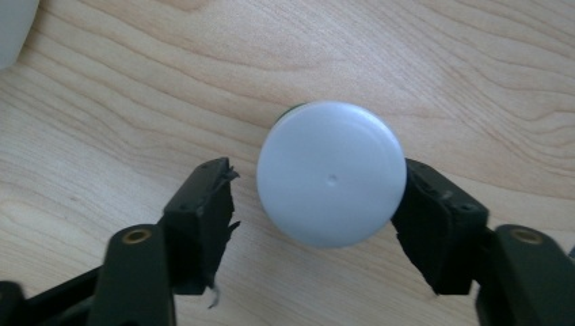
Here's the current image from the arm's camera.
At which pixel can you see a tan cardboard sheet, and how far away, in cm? I can't tell, because I don't see any tan cardboard sheet.
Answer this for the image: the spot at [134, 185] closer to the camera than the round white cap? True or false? False
